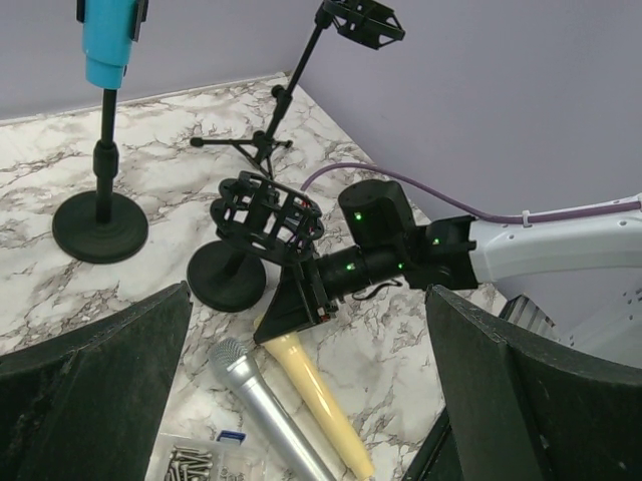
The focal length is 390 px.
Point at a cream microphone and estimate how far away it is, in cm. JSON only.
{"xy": [286, 348], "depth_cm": 48.0}
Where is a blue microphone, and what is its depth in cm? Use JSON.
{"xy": [112, 22], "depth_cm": 27.3}
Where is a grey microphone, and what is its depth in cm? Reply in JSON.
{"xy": [235, 366], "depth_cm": 44.5}
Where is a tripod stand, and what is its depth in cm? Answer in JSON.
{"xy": [262, 139], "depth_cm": 65.4}
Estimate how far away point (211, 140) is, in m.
0.682
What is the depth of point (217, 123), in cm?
72.5
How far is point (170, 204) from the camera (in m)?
0.581
